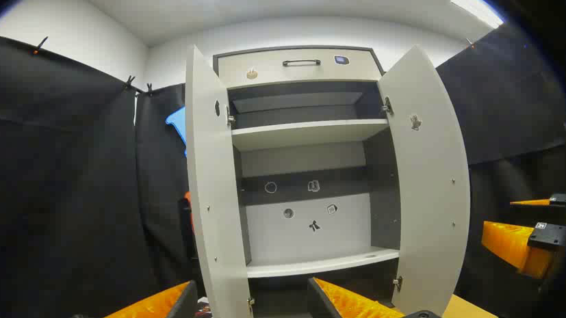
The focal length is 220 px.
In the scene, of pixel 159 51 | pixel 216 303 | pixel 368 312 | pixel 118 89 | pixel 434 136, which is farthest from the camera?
pixel 159 51

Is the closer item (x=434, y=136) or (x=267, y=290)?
(x=434, y=136)

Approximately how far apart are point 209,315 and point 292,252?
1.358 feet

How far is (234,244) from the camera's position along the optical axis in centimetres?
42.4

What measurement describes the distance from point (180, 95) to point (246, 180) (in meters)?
0.72

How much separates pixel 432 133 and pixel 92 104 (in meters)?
1.24

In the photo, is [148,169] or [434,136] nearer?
[434,136]

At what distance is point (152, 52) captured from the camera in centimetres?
157.5

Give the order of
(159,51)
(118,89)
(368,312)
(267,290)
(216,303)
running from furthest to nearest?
(159,51) > (118,89) > (267,290) > (216,303) > (368,312)

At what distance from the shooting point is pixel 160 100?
1.05 m

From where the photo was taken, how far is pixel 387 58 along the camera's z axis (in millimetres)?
1636

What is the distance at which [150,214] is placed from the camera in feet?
2.96

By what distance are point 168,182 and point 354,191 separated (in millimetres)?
853

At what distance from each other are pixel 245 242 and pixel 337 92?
2.102 feet

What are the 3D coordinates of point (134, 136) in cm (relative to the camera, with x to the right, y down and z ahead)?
(-76.0, -16.1, 94.6)

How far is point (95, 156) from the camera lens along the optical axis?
68.6 centimetres

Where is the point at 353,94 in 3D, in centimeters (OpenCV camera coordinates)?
(25.7, -26.7, 73.4)

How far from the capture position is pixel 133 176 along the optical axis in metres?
0.88

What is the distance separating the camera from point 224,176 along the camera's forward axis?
0.44 m

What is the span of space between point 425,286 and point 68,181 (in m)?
1.21

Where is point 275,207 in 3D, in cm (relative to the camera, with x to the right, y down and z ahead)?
(-2.5, 19.7, 76.6)

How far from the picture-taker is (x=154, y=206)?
36.09 inches

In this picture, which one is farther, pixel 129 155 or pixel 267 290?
pixel 129 155
